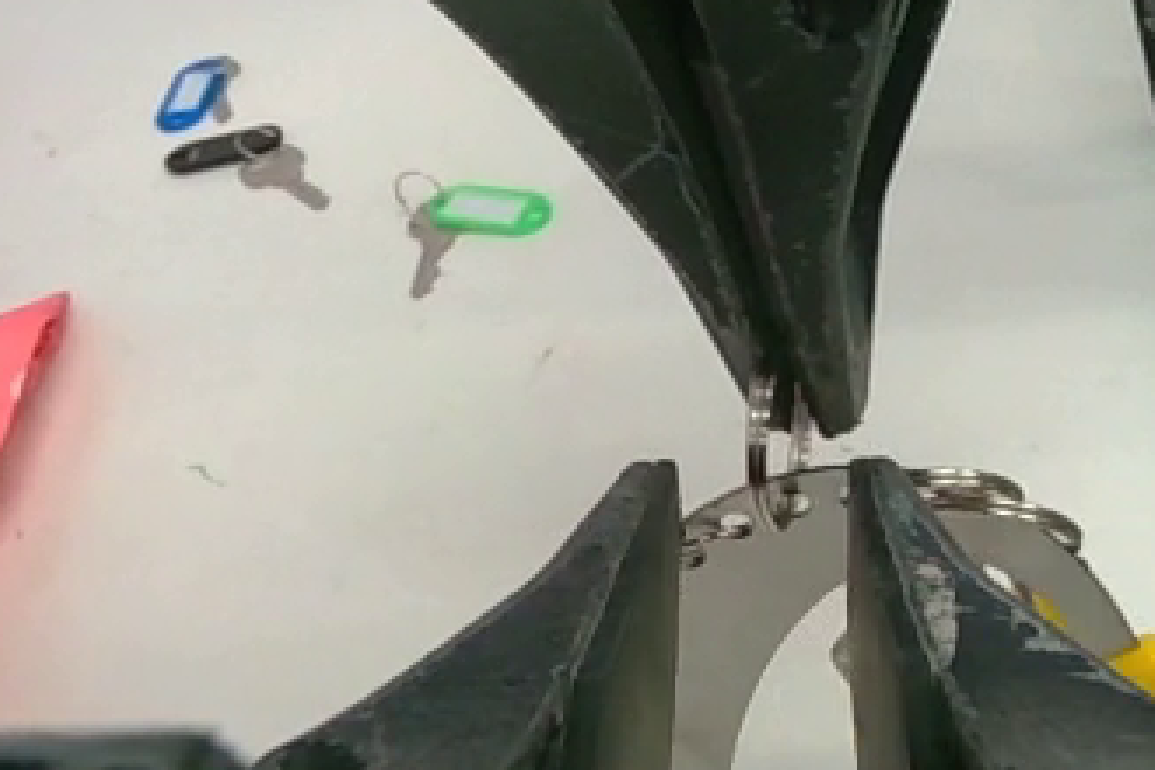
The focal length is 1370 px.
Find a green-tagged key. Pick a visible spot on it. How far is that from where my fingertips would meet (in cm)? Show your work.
Where the fingertips would meet: at (759, 486), depth ≈ 14.9 cm
Green-tagged key: at (467, 208), depth ≈ 50.7 cm
Forward = object depth - fingertip depth = 50.7 - 14.9 = 35.8 cm
Right of the fingertips ≈ -11.4 cm
Down from the fingertips ≈ -5.7 cm
Total distance = √(forward² + right² + down²) = √(35.8² + (-11.4)² + (-5.7)²) = 38.0 cm
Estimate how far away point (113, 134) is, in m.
0.581
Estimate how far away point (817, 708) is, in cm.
33.8
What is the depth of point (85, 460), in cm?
43.7
